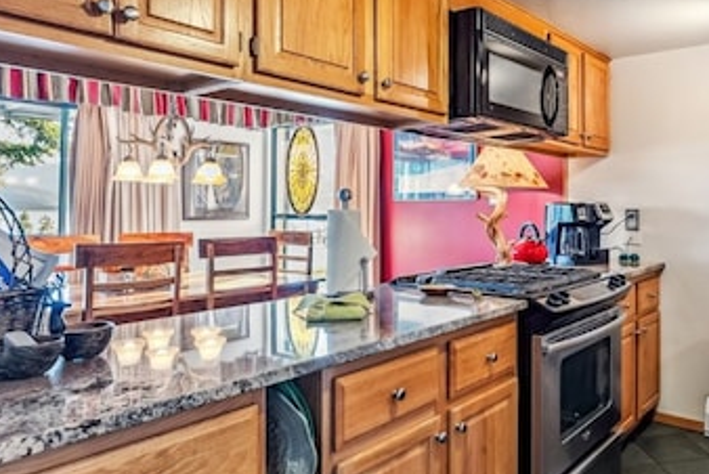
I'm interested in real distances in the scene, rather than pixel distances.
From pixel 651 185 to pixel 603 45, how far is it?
886mm

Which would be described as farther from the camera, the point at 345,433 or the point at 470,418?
the point at 470,418

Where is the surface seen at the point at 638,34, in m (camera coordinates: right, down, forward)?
(1.53, -1.10, 2.98)

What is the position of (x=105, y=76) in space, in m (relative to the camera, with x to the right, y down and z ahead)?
(-0.65, -0.44, 1.79)

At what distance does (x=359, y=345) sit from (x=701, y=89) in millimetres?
2787

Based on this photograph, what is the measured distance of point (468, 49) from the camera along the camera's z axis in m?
2.33

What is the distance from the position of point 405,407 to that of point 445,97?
1.25m

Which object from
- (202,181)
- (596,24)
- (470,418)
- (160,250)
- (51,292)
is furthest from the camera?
(202,181)

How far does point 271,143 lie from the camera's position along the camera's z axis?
6222mm

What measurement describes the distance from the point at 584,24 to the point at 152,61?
86.7 inches

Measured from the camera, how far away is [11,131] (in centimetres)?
492

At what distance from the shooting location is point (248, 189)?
6.21m

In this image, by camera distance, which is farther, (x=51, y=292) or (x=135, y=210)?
(x=135, y=210)

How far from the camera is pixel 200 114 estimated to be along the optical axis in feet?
15.5

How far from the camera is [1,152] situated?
4888mm

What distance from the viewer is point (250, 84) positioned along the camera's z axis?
1.79 meters

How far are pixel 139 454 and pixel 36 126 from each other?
179 inches

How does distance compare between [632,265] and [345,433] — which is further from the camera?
[632,265]

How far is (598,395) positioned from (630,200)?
1.51 m

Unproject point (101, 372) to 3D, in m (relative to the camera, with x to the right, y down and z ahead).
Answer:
(-0.48, 0.27, 1.32)

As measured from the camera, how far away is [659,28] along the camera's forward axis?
9.36ft

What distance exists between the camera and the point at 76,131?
520cm

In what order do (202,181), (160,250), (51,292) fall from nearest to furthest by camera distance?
(51,292)
(160,250)
(202,181)
